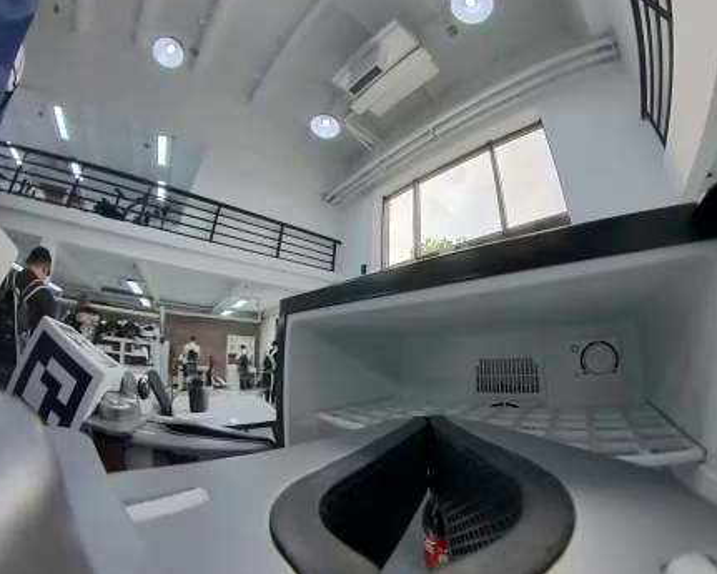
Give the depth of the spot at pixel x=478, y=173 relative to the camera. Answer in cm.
355.0 cm
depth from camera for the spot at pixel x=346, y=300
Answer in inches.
8.7 in
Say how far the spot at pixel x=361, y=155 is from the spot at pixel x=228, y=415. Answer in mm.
5429 mm
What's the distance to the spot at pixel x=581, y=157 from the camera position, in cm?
203.2 cm
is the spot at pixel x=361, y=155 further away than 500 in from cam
nope
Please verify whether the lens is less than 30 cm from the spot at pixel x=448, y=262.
yep
